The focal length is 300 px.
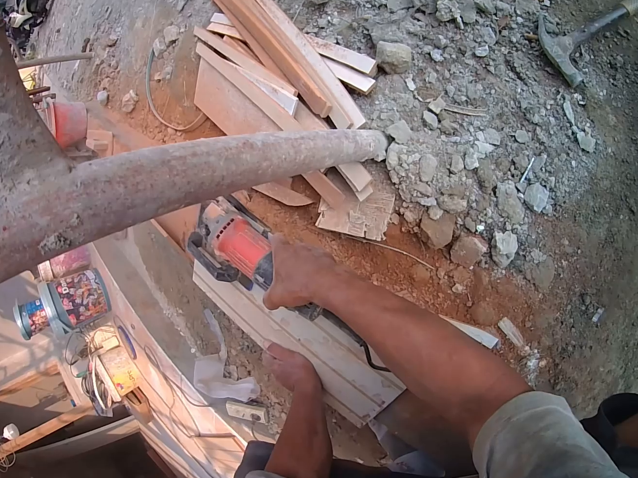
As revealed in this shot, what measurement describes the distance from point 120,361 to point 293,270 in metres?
1.656

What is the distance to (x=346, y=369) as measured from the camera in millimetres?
466

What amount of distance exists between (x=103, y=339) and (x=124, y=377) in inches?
11.32

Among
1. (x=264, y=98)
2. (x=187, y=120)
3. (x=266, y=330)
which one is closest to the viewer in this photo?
(x=264, y=98)

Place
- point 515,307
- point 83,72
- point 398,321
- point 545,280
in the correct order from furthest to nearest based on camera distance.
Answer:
point 83,72 → point 515,307 → point 545,280 → point 398,321

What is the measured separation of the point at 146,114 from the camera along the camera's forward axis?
0.878 meters

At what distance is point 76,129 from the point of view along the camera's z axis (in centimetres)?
99.9

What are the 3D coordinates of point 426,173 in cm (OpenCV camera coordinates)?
(14.8, -9.2, 38.8)

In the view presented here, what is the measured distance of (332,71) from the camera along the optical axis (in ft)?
1.360

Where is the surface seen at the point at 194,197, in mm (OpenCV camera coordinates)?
(-73, -25, 164)

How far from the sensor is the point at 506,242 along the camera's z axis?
0.360 metres

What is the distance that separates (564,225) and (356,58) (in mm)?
394

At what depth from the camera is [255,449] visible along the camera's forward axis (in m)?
0.383

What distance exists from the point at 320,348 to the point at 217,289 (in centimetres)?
27.5

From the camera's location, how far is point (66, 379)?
1.428 m

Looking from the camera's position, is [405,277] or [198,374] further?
[198,374]

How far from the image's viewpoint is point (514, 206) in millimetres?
356

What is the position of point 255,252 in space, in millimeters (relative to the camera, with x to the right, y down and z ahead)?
(-88, 18, 408)

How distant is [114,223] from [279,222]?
485 mm

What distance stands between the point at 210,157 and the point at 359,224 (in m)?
0.318

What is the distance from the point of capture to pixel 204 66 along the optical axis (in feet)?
1.980

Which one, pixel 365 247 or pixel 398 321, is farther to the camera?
pixel 365 247

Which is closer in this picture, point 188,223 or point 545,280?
point 545,280
